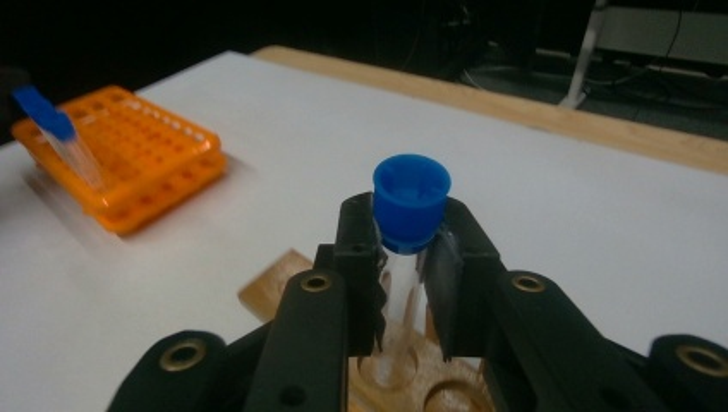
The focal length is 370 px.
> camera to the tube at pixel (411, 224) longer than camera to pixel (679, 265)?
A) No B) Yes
A
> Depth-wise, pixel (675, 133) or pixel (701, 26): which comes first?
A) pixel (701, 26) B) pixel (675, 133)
B
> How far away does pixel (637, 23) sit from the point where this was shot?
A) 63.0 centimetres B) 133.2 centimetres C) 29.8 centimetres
B
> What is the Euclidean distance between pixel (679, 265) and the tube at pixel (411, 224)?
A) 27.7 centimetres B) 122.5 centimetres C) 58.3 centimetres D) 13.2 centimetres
A
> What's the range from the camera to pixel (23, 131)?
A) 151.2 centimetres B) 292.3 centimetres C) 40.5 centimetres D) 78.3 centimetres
C
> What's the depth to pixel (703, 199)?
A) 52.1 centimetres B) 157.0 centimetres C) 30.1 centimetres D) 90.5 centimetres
C
